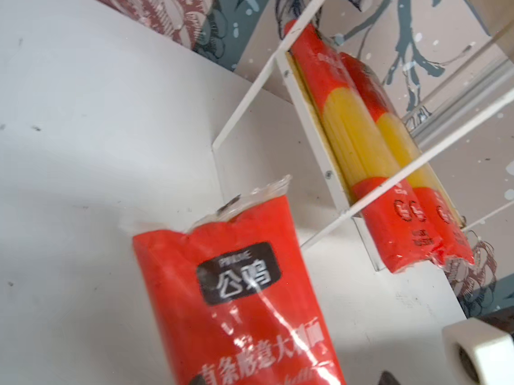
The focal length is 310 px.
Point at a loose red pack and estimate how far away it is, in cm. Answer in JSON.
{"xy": [254, 323], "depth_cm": 14.9}
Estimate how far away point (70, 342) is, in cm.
22.4
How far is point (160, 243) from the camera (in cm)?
14.7
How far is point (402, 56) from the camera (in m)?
0.705
